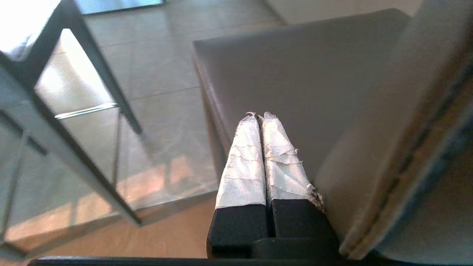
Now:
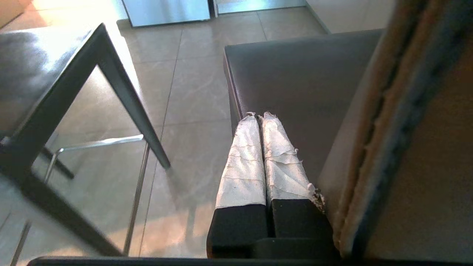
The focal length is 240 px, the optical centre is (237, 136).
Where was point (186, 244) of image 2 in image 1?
[166, 189]
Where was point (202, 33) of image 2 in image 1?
[156, 17]
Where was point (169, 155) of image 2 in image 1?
[140, 123]
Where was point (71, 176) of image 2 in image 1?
[44, 153]
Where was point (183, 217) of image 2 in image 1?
[160, 169]
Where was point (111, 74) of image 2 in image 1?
[81, 36]
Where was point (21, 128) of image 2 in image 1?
[27, 55]
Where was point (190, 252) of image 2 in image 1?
[171, 194]
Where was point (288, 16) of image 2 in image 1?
out of view
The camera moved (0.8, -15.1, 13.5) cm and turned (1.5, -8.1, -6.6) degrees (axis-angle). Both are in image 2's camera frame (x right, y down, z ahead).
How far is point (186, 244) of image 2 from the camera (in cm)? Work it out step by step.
In image 1: (166, 189)
Lens distortion: small
With the camera's turn undone = (166, 189) rotated by (-1.5, 8.1, 6.6) degrees = (196, 187)
Parallax in y = 187 - 244 = -57 px
Pixels from centre = 187 - 136 = 51 px
Depth = (focal length · move down - pixels from centre · move ahead) / parallax = (240 · (-15.1) - 51 · 13.5) / (-57) = (-3624 - 688.5) / (-57) = -4312.5 / (-57) = 75.7 cm
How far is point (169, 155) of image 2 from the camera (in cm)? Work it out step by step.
In image 1: (140, 123)
Lens distortion: small
With the camera's turn undone = (140, 123) rotated by (-1.5, 8.1, 6.6) degrees = (179, 121)
Parallax in y = 121 - 155 = -34 px
Pixels from centre = 121 - 136 = -15 px
Depth = (focal length · move down - pixels from centre · move ahead) / parallax = (240 · (-15.1) - (-15) · 13.5) / (-34) = (-3624 - (-202.5)) / (-34) = -3421.5 / (-34) = 100.6 cm
